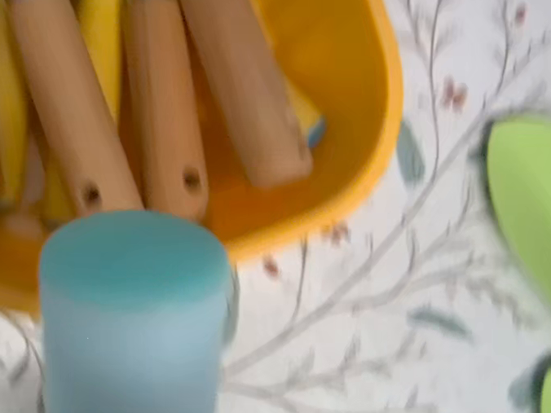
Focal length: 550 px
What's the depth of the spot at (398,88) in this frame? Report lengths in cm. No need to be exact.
About 19cm.
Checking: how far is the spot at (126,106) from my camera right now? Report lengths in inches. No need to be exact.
About 7in.
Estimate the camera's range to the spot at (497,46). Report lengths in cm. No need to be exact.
About 30cm.
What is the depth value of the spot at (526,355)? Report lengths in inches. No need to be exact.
About 12in.
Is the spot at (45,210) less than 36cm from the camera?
Yes.
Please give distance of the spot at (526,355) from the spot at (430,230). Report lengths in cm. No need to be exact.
About 7cm.
